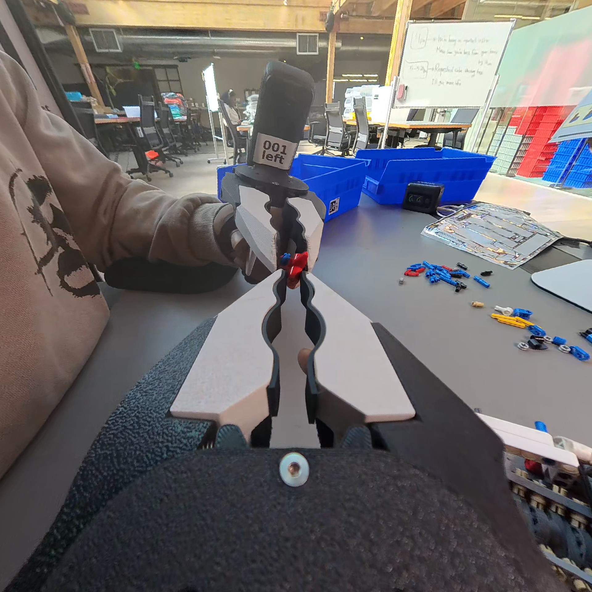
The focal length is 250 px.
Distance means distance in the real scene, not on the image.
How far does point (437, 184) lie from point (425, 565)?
0.666 meters

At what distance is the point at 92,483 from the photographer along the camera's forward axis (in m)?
0.051

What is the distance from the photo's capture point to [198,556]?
39 millimetres

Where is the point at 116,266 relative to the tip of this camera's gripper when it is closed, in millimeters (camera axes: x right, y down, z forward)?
(-256, -27, 201)

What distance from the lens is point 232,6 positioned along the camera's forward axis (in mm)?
4921

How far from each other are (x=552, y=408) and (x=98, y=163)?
541mm

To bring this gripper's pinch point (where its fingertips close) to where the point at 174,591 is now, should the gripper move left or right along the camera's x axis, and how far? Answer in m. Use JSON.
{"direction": "left", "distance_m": 0.018}

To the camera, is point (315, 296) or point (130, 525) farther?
point (315, 296)

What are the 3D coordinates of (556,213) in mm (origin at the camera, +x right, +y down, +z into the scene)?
(2725, -859, 2596)

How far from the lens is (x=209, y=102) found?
14.222ft

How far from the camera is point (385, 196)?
0.623 meters

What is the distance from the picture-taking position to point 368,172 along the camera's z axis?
0.767 metres

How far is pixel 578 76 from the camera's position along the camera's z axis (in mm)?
3093

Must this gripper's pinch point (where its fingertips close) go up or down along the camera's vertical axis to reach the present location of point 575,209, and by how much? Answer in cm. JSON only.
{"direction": "up", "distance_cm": 93.9}

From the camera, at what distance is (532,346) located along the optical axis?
24.8 cm

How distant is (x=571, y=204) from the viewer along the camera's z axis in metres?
2.852

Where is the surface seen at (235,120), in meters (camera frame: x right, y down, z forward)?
(-0.816, -2.378, 3.363)

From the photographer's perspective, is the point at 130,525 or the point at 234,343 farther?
the point at 234,343

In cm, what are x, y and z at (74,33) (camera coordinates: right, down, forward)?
(-412.1, -489.0, 462.6)

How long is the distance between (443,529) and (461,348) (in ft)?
0.827

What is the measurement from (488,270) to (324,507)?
42.3 cm

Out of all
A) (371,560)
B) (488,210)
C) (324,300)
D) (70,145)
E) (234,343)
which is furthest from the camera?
(488,210)

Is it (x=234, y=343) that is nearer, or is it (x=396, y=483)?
(x=396, y=483)

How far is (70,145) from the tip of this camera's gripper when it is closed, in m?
0.341

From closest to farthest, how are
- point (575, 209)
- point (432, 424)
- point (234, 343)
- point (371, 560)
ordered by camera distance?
point (371, 560)
point (432, 424)
point (234, 343)
point (575, 209)

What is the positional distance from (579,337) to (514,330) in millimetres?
60

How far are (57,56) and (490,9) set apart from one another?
25.134 ft
